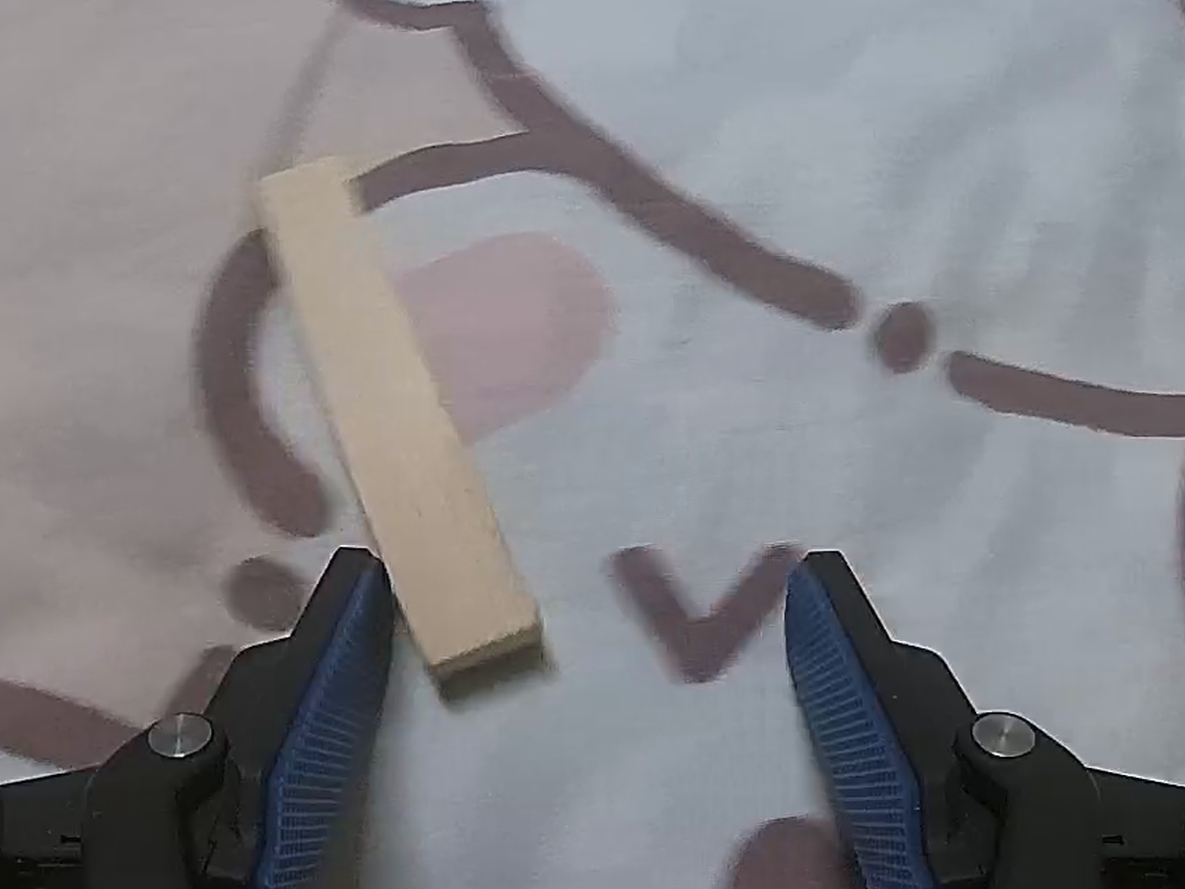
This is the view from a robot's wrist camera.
* **width of the wooden block at (458, 589) (cm):** 2
